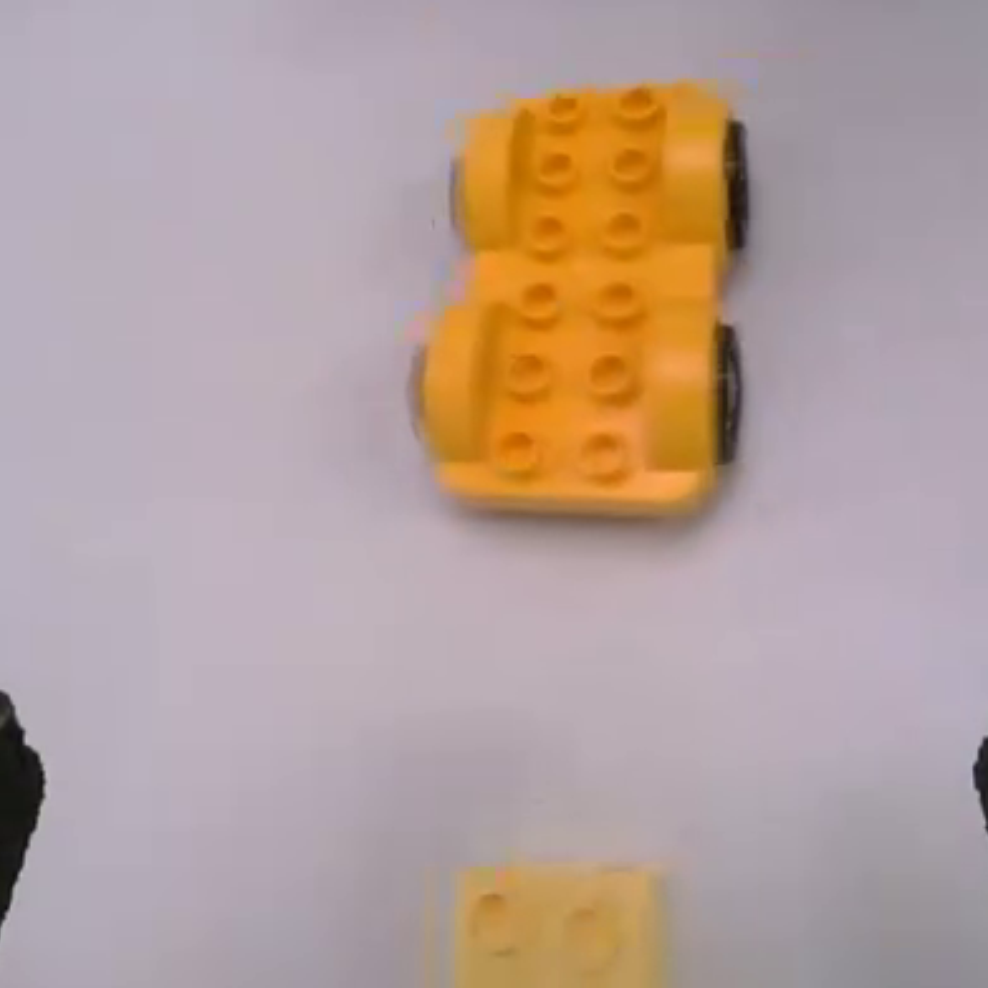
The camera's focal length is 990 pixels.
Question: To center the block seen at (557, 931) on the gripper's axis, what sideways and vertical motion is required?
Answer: right by 9 millimeters; down by 69 millimeters

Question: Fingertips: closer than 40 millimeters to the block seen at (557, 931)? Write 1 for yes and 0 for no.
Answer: 0

